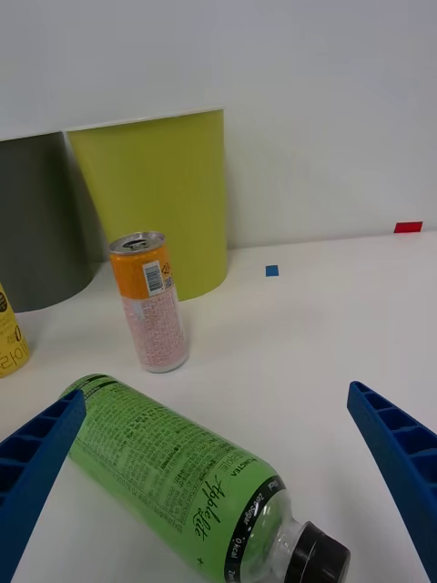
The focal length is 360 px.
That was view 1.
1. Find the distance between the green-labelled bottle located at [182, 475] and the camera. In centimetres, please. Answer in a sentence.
That's 19.1 cm.
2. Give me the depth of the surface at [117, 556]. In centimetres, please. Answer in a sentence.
The camera is 21.5 cm from the surface at [117, 556].
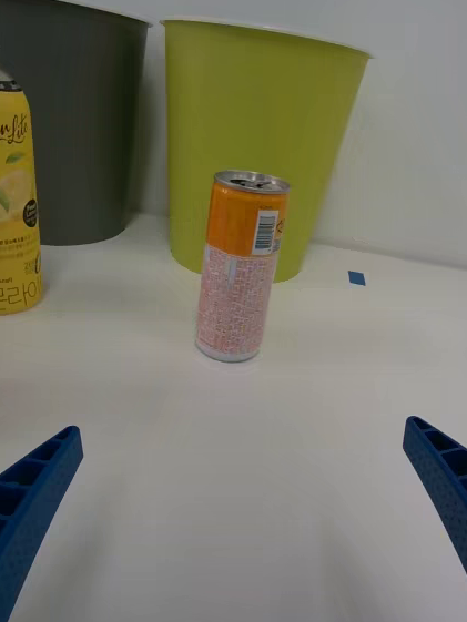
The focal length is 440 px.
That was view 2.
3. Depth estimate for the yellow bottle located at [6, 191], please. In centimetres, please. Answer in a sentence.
That's 30.5 cm.
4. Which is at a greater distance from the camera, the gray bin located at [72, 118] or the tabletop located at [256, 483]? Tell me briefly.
The gray bin.
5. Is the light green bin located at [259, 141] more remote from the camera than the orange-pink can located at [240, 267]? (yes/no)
Yes.
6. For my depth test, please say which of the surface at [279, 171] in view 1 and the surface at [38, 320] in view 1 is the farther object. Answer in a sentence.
The surface at [279, 171] in view 1 is further away.
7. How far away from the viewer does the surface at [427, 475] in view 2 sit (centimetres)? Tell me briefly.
Estimated at 12.6 cm.
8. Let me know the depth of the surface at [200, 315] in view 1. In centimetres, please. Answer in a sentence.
It's about 45.0 cm away.
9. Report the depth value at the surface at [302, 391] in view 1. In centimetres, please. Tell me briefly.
About 31.7 cm from the camera.
